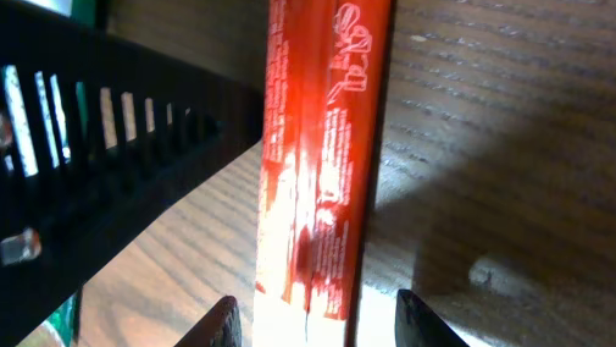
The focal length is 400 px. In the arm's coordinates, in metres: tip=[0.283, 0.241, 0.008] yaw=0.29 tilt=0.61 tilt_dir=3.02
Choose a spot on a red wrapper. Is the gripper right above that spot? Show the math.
Red wrapper: pixel (325, 148)
Spot straight below the gripper: (333, 306)
Gap right in the picture ≈ -0.001 m
Gap up in the picture ≈ 0.042 m
Picture right, in the arm's axes = (cos(yaw), sin(yaw)) = (cos(0.29), sin(0.29)) = (0.958, 0.286)
Picture up, in the arm's axes = (-sin(yaw), cos(yaw)) = (-0.286, 0.958)
Move = gap right × picture right + gap up × picture up = -0.001 × (0.958, 0.286) + 0.042 × (-0.286, 0.958) = (-0.013, 0.040) m
Goal = tip + move = (0.283, 0.241) + (-0.013, 0.040) = (0.270, 0.281) m
Length of the move = √((-0.013)² + 0.040²) = 0.042 m
Lined up (within 0.02 m)? 0.042 ≥ 0.02, so no
